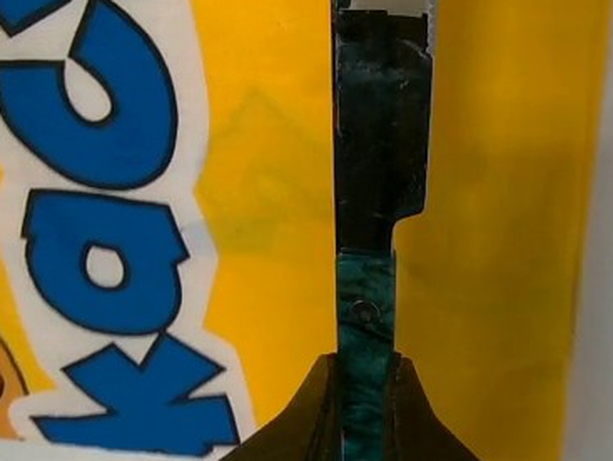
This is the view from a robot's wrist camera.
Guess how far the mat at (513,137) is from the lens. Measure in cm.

14.5 cm

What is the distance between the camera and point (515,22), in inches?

5.3 in

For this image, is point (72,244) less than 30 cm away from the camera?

Yes

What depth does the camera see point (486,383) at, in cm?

17.5 cm

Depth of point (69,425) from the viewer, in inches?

8.9 in

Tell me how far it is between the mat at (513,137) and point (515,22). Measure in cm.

2.4 cm

